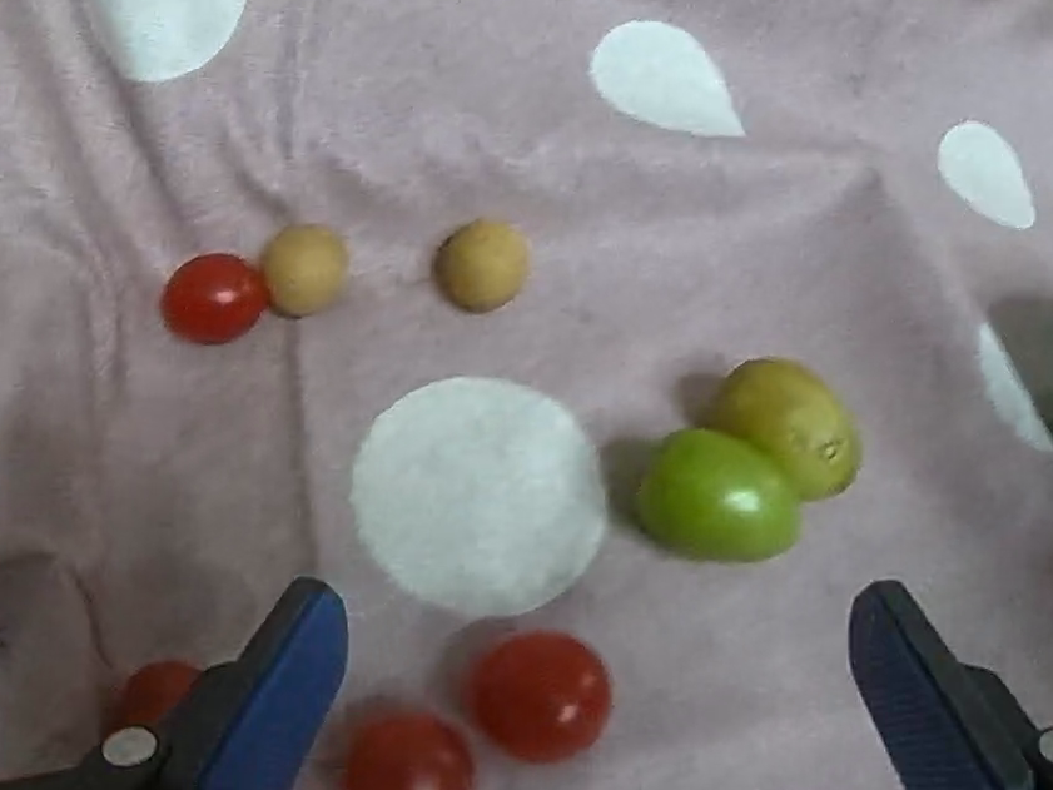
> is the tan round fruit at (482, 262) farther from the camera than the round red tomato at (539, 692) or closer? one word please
farther
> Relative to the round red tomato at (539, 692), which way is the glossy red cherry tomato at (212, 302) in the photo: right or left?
left
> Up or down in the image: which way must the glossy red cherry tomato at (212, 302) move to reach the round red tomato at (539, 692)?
down
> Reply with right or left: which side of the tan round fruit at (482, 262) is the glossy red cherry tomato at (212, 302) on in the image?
left
